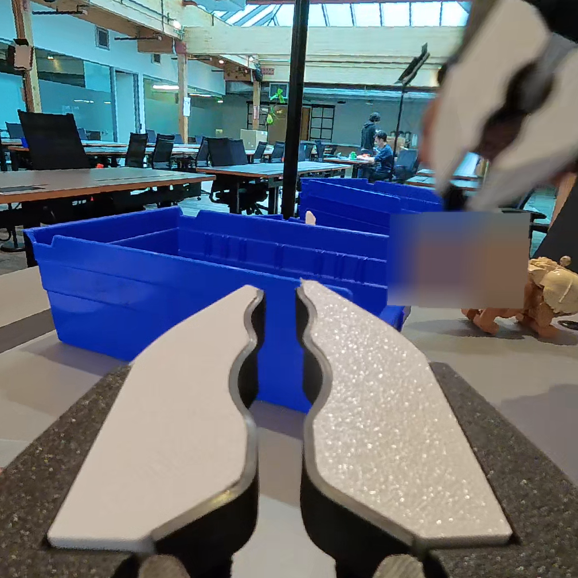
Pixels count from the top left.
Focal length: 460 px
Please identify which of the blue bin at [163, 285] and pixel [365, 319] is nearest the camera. pixel [365, 319]
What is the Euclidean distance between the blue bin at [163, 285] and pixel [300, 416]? about 13.8 cm
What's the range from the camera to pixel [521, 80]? about 21.7 cm
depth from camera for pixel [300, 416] about 33.0 cm
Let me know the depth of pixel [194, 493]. about 6.7 cm
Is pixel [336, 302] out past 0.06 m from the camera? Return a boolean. true
